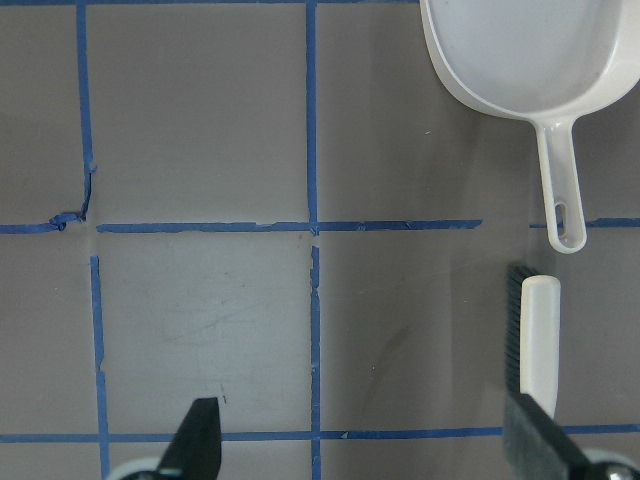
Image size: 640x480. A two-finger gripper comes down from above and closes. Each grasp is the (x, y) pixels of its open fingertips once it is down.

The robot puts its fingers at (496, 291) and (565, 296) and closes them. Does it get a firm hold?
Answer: No

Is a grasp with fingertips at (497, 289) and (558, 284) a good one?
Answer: No

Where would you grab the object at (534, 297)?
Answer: [[494, 339], [566, 329]]

